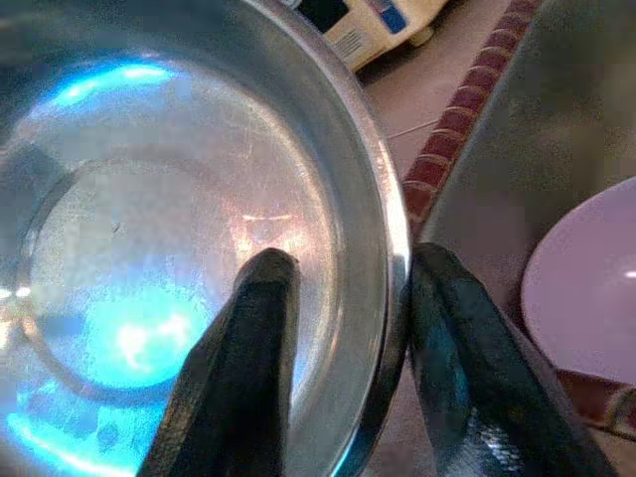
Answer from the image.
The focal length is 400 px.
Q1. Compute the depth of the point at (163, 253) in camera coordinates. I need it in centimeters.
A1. ~13.1 cm

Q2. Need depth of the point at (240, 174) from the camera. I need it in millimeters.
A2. ~128 mm

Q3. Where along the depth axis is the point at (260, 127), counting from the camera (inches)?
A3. ~4.9 in

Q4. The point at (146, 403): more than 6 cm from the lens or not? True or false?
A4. true

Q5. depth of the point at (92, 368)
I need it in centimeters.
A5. ~13.3 cm

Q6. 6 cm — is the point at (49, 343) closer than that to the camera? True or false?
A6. false

